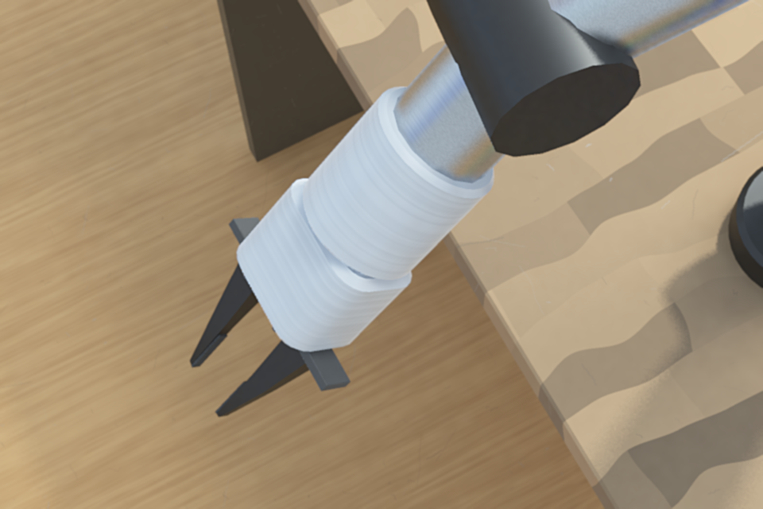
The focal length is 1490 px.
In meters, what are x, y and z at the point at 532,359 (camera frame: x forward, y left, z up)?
(0.993, -0.101, -0.070)

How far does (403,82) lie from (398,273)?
352mm

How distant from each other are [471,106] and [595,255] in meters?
0.361

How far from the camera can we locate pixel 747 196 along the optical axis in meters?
0.998

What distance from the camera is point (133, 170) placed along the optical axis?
5.668ft

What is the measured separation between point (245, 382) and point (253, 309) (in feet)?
2.741

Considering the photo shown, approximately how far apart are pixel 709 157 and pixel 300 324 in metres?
0.408

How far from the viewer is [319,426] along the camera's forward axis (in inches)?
63.20

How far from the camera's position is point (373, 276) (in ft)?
2.442

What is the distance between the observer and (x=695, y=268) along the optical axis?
1.016 meters

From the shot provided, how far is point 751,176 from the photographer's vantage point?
100.8 centimetres

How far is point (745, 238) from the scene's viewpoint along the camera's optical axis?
988mm

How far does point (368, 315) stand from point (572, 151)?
32.7 cm

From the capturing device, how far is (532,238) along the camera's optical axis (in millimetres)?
1027

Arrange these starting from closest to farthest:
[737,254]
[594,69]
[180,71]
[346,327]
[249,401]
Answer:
[594,69] → [346,327] → [249,401] → [737,254] → [180,71]

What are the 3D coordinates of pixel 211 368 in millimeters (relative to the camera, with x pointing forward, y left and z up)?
(1633, 186, -125)

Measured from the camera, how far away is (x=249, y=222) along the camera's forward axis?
823mm

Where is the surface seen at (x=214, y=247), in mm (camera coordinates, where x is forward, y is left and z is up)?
(1688, 189, 8)

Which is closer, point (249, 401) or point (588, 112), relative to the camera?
point (588, 112)

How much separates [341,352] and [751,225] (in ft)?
2.363

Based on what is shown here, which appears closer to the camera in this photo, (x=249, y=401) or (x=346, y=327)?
(x=346, y=327)

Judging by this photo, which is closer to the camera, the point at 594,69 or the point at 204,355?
the point at 594,69

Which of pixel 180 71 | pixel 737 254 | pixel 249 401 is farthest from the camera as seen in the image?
pixel 180 71
